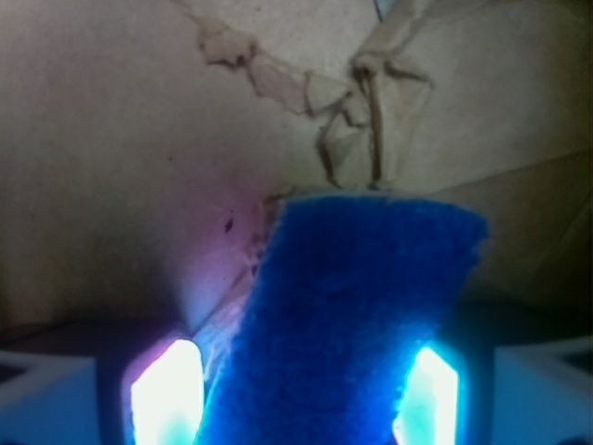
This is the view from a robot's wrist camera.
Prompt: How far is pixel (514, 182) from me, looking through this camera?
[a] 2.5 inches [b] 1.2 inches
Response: [a] 2.5 inches

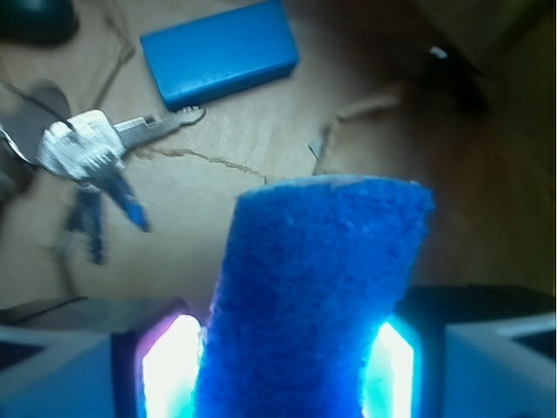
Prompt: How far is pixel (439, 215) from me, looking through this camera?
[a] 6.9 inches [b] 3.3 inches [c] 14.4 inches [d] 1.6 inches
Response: [a] 6.9 inches

